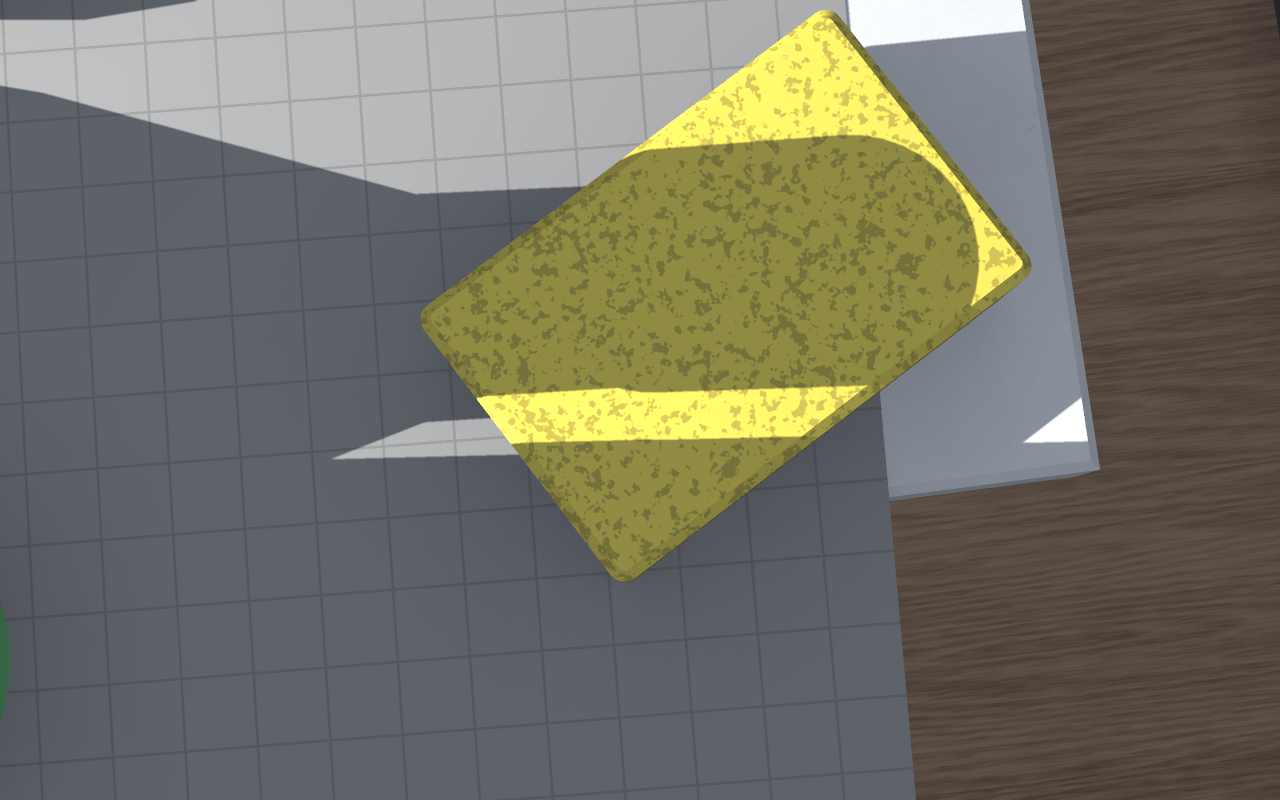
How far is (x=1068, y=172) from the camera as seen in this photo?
3.571 feet

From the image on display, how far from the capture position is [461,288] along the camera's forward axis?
0.386 m

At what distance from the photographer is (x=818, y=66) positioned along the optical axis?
0.389 meters

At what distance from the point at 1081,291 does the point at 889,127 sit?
718mm

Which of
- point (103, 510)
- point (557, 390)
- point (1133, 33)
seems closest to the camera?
point (557, 390)

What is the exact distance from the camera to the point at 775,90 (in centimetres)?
38.9

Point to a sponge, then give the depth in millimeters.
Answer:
[725, 295], 385 millimeters

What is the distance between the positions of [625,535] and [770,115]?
0.082m

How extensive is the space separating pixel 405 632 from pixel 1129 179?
0.757 m

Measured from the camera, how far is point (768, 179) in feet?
1.271

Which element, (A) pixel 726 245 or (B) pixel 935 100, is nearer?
(A) pixel 726 245

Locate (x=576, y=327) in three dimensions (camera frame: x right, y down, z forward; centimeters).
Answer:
(-1.2, -1.3, 38.5)

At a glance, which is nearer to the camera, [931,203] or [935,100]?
[931,203]

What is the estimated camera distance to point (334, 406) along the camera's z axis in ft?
1.362

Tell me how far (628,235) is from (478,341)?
34 millimetres

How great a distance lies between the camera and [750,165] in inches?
15.26

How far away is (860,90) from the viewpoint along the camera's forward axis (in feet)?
1.276

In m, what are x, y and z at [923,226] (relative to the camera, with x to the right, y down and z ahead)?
(0.052, -0.032, 0.387)
